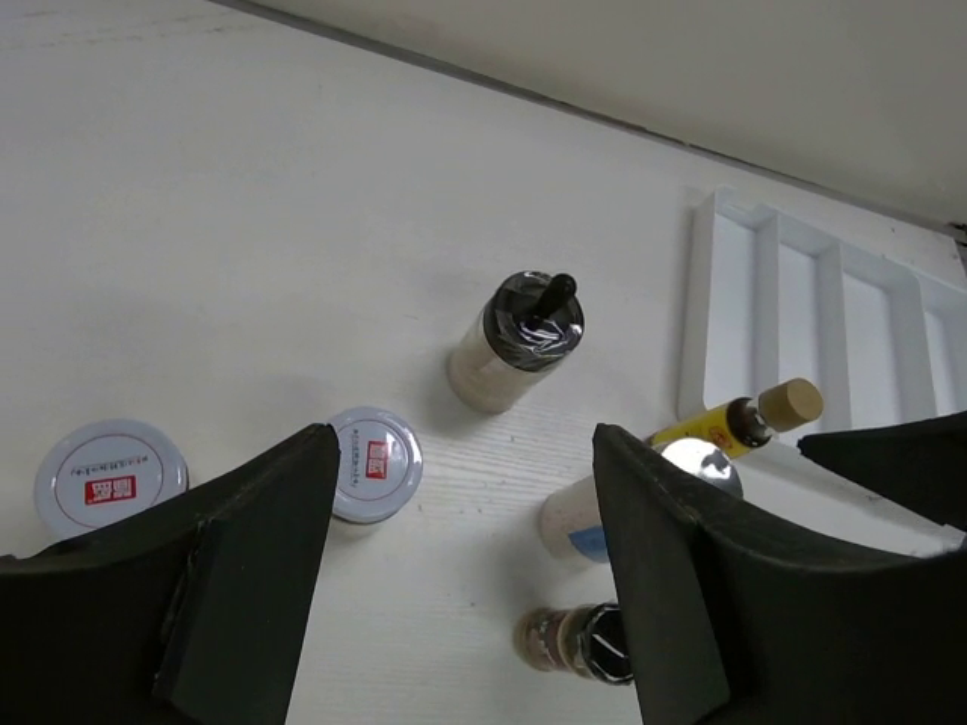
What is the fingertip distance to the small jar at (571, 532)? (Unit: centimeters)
26.3 cm.

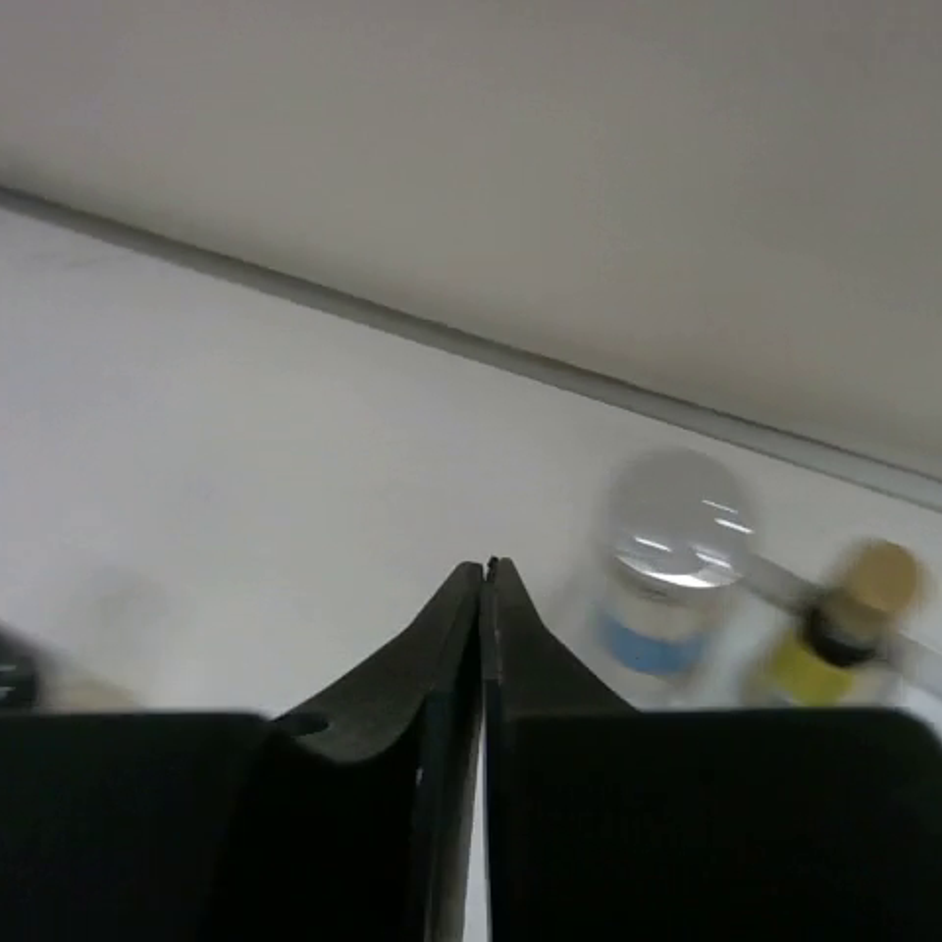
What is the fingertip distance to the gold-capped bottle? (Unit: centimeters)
19.6 cm.

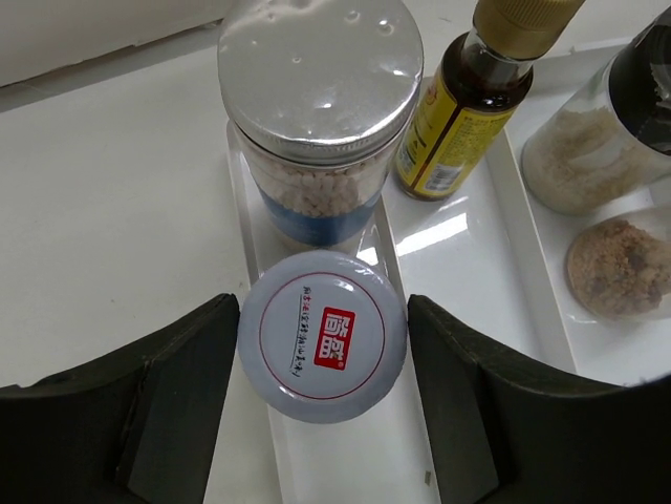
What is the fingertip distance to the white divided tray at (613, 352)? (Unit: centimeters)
20.2 cm.

